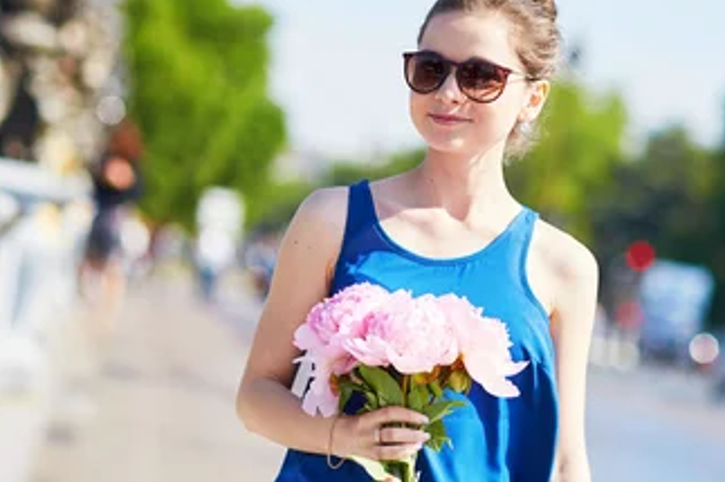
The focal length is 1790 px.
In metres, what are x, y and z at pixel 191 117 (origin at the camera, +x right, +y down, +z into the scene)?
(-5.35, -3.87, 55.84)

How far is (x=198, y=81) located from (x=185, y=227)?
38.5ft

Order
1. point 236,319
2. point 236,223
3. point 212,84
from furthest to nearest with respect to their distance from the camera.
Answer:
point 236,223
point 212,84
point 236,319

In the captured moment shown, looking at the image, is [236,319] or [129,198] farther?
[236,319]

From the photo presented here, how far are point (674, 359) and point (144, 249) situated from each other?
21946 millimetres

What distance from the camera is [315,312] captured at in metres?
2.74

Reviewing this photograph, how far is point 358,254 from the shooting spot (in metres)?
2.90

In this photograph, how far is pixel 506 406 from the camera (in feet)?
9.64

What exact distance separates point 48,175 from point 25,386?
1.66 m

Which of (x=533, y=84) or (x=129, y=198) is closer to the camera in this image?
(x=533, y=84)

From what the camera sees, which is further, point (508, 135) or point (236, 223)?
point (236, 223)

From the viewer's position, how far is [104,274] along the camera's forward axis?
1913 centimetres

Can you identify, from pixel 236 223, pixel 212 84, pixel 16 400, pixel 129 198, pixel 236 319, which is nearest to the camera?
pixel 16 400

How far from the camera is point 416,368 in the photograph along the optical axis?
264 cm

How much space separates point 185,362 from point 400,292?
1695 cm

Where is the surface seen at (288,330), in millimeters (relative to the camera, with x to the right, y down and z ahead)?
(-123, 149, 2962)

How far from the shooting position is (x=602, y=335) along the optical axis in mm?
64941

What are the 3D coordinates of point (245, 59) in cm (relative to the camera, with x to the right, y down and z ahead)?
(-390, -607, 5950)

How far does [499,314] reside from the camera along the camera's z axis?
2.89 m

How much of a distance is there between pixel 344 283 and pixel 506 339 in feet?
1.02

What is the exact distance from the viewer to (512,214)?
3049 mm

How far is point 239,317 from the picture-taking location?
113ft

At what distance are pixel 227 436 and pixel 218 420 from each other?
37.9 inches
